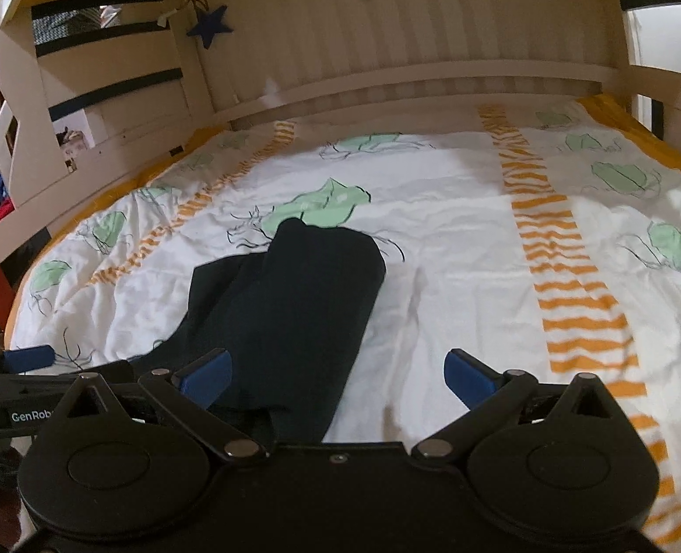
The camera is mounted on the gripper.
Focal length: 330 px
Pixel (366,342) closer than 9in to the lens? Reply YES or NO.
NO
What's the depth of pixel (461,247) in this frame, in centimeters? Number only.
39
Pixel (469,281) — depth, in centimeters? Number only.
33
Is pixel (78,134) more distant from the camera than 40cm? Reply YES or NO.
YES
